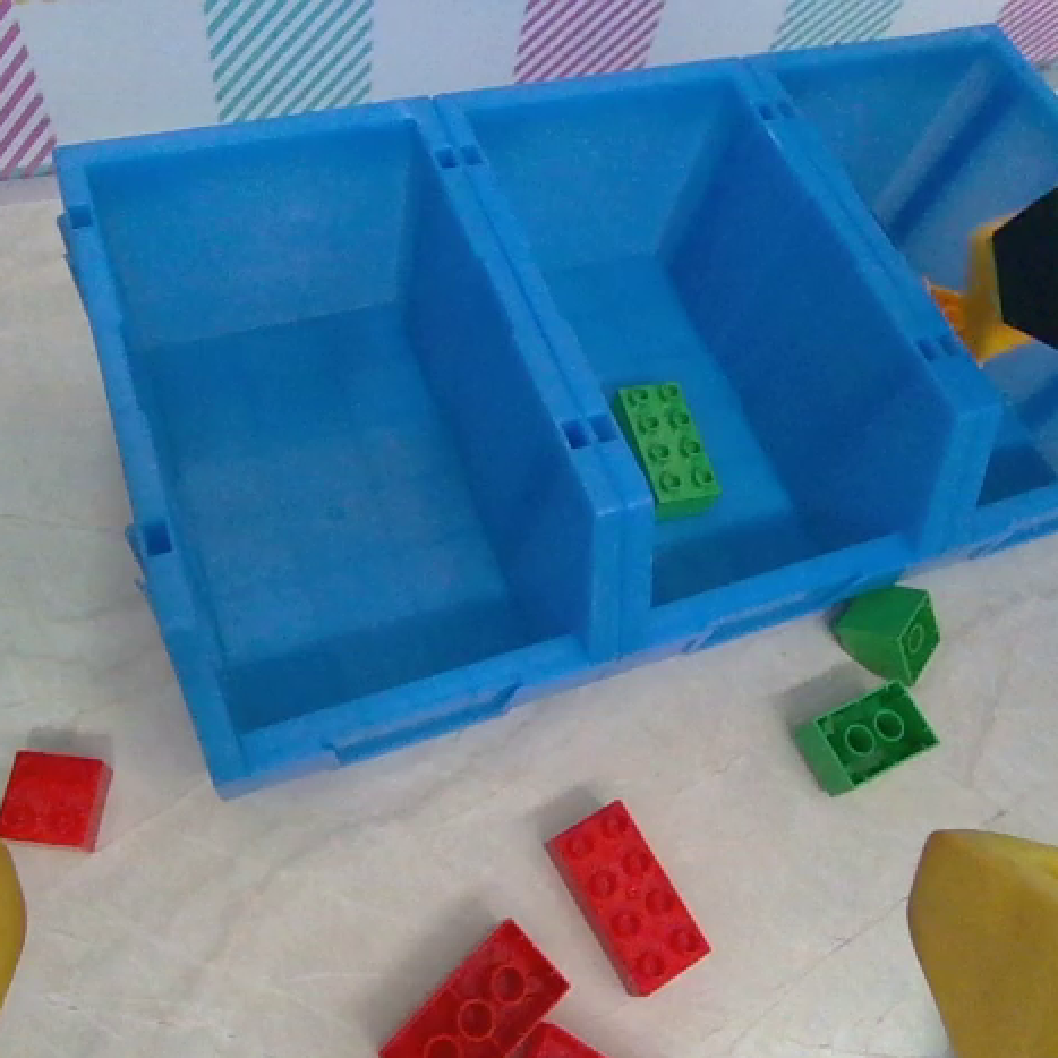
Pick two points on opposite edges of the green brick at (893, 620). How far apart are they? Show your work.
True span ~ 4.0 cm
Opposite edges: (866, 668), (912, 589)
Apparent span = sqrt((912 - 866)**2 + (668 - 589)**2) = 91 px
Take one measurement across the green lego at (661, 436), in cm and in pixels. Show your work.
True span ~ 6.6 cm
Opposite edges: (642, 386), (692, 512)
Apparent span = sqrt((692 - 642)**2 + (512 - 386)**2) = 136 px
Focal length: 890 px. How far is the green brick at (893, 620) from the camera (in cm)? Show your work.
Distance from the camera = focal length * true span / apparent span = 890 * 4.0 / 91 = 39.1 cm
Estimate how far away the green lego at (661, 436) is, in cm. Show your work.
Distance from the camera = focal length * true span / apparent span = 890 * 6.6 / 136 = 43.2 cm
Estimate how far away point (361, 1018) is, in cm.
32.1
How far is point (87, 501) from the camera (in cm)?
39.4
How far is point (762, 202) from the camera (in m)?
0.41
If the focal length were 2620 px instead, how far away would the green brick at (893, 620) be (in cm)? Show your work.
Distance from the camera = focal length * true span / apparent span = 2620 * 4.0 / 91 = 115.2 cm
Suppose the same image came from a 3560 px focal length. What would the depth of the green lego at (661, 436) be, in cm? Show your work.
Distance from the camera = focal length * true span / apparent span = 3560 * 6.6 / 136 = 172.8 cm
